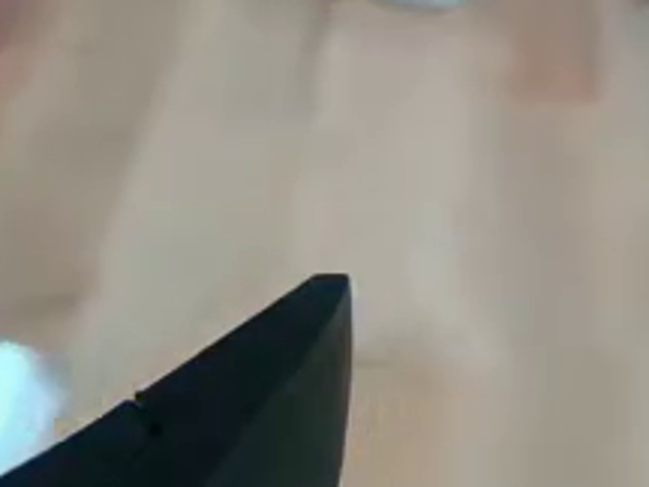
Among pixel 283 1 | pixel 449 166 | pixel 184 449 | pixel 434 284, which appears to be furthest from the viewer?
pixel 283 1

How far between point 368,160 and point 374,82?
3.4 cm

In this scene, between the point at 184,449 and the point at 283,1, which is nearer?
the point at 184,449

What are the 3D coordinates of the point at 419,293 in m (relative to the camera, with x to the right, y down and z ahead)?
(0.024, 0.012, 0.244)

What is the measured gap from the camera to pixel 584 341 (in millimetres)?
229

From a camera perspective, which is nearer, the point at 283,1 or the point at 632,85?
the point at 632,85

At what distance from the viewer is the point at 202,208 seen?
0.271 metres

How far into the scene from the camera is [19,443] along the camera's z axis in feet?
0.713

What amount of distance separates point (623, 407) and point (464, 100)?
109mm

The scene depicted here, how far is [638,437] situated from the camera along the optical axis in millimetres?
211

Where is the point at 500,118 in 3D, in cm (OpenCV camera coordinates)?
(5.2, -3.6, 28.0)

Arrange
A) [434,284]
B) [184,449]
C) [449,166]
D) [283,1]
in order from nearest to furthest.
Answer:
[184,449]
[434,284]
[449,166]
[283,1]

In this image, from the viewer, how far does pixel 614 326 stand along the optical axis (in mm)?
230

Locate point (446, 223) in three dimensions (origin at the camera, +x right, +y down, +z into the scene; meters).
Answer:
(0.032, -0.005, 0.256)

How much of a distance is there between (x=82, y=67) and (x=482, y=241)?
0.142 m

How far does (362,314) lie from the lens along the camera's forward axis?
0.242 m

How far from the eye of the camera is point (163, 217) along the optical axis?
27.0cm

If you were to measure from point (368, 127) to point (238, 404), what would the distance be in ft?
0.699

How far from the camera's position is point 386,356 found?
0.233 metres

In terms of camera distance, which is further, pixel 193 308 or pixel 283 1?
pixel 283 1

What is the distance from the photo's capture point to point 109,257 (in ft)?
0.866

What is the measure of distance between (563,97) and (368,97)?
0.058 metres
